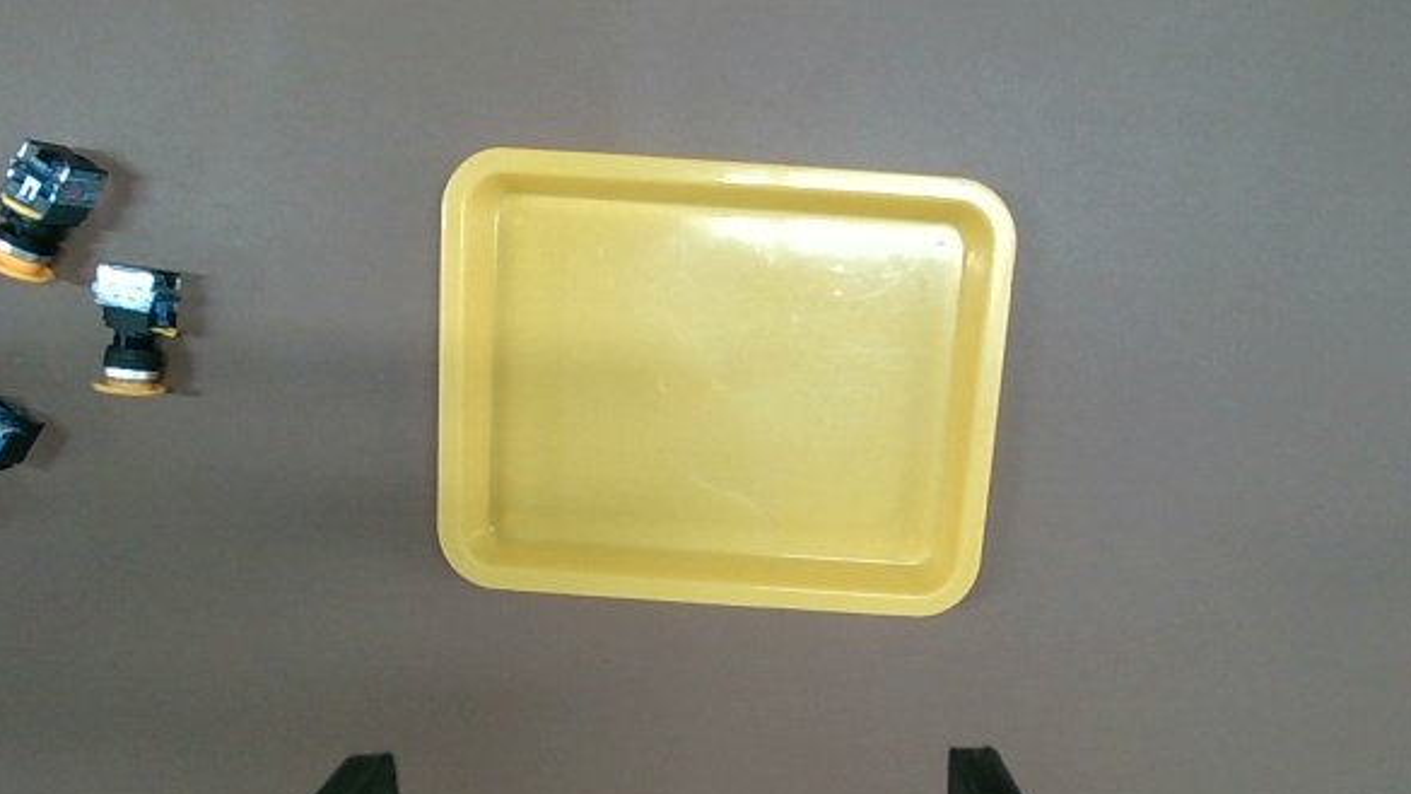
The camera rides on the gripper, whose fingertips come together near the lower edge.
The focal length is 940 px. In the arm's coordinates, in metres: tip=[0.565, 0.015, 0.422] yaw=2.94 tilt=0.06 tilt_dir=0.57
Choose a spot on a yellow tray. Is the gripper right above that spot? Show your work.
Yellow tray: at (727, 382)
Going straight down, the gripper lands at: (739, 416)
Offset right in the image ≈ -0.009 m
Offset up in the image ≈ 0.022 m
Image right, in the arm's axes = (cos(yaw), sin(yaw)) = (cos(2.94), sin(2.94)) = (-0.980, 0.200)
Image up, in the arm's axes = (-sin(yaw), cos(yaw)) = (-0.200, -0.980)
Move = offset right × image right + offset up × image up = -0.009 × (-0.980, 0.200) + 0.022 × (-0.200, -0.980) = (0.004, -0.023) m
New position = tip + move = (0.565, 0.015) + (0.004, -0.023) = (0.569, -0.008) m
Distance to move = √(0.004² + (-0.023)²) = 0.023 m
Lined up (within 0.02 m)? 0.023 ≥ 0.02, so no
